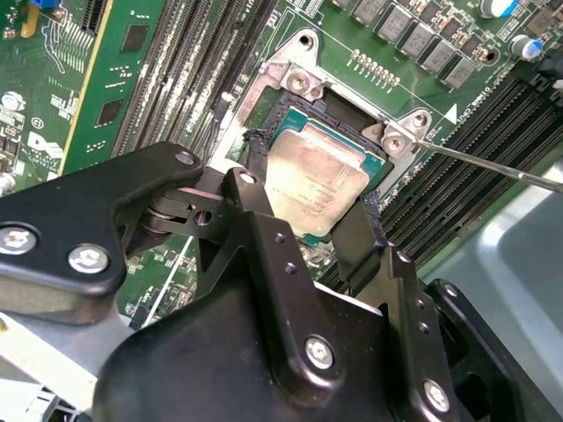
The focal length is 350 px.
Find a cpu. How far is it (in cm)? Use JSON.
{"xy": [317, 185], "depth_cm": 14.5}
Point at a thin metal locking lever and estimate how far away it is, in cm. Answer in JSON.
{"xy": [492, 165], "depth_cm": 10.5}
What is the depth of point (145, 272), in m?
0.196
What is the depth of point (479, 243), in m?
0.169
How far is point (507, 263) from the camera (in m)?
0.153
